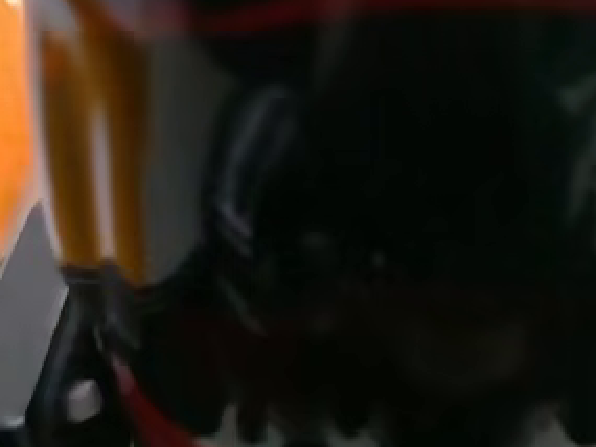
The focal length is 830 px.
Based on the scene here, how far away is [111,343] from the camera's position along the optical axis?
6.3cm

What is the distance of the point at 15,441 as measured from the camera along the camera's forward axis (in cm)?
5.7

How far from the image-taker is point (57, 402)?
6.1 cm

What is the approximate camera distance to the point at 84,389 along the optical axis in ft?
0.21
